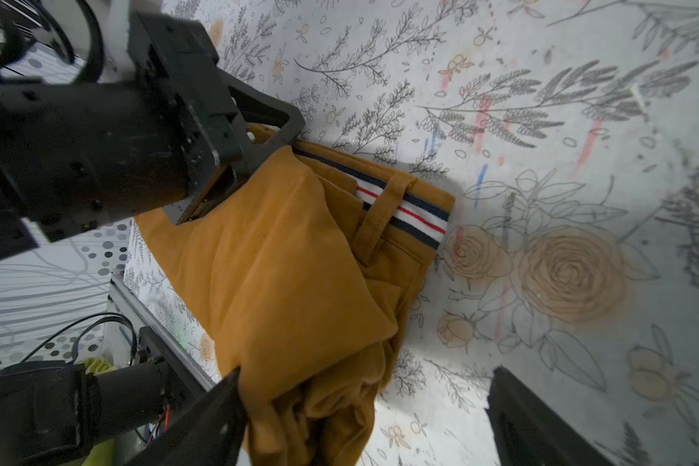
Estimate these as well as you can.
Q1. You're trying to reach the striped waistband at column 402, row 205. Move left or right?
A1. Right

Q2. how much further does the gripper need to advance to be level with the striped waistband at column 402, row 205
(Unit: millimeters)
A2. 75 mm

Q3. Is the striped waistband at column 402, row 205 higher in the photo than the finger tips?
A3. Yes

